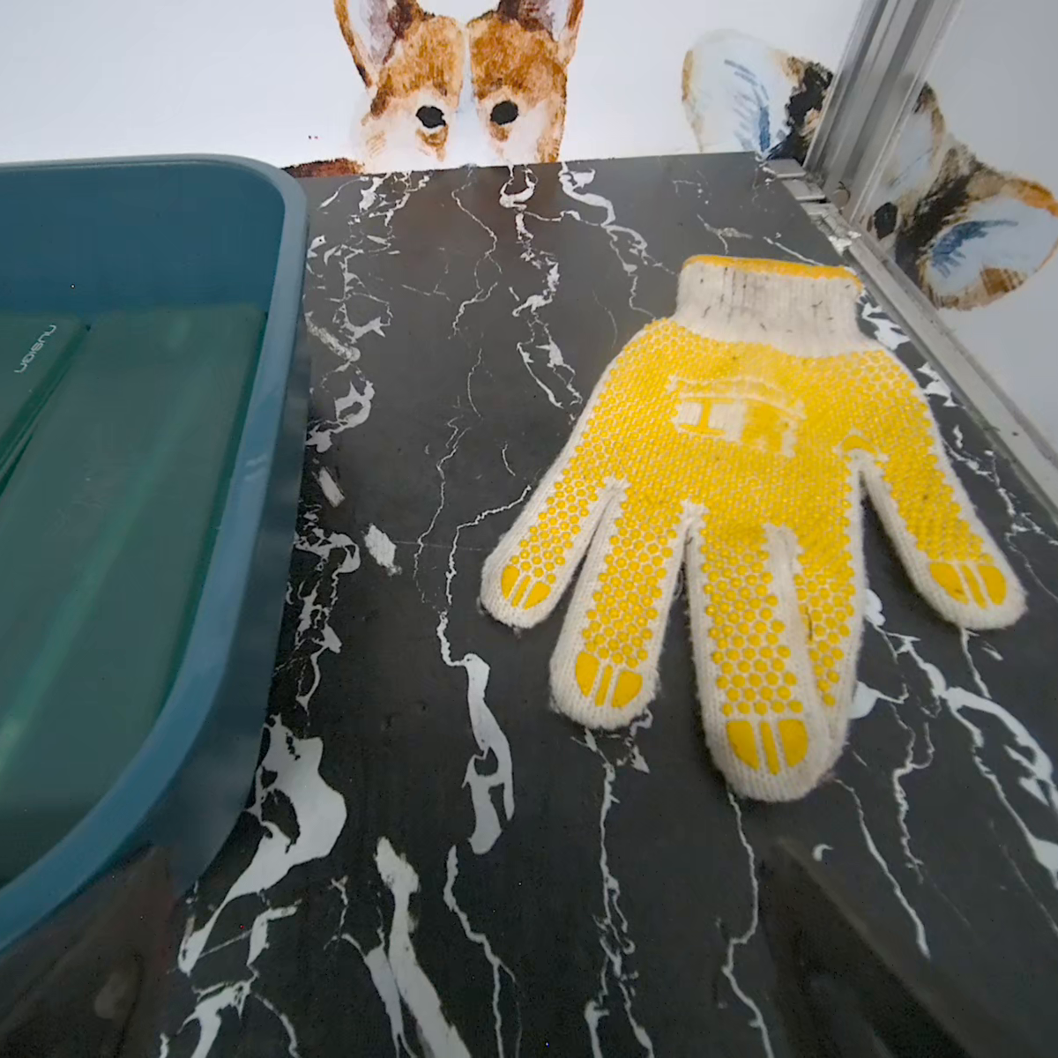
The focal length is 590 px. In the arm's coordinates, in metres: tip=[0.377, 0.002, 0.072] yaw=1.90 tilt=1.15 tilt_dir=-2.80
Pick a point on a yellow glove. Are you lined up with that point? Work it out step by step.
Yellow glove: at (744, 512)
Going straight down, the gripper lands at: (476, 932)
Offset right in the picture ≈ 0.091 m
Offset up in the picture ≈ 0.113 m
Picture right, in the arm's axes = (cos(yaw), sin(yaw)) = (cos(1.90), sin(1.90)) = (-0.323, 0.946)
Picture up, in the arm's axes = (-sin(yaw), cos(yaw)) = (-0.946, -0.323)
Move = offset right × picture right + offset up × picture up = 0.091 × (-0.323, 0.946) + 0.113 × (-0.946, -0.323) = (-0.136, 0.050) m
Goal = tip + move = (0.377, 0.002) + (-0.136, 0.050) = (0.241, 0.052) m
Length of the move = √((-0.136)² + 0.050²) = 0.145 m
Lined up (within 0.02 m)? 0.145 ≥ 0.02, so no
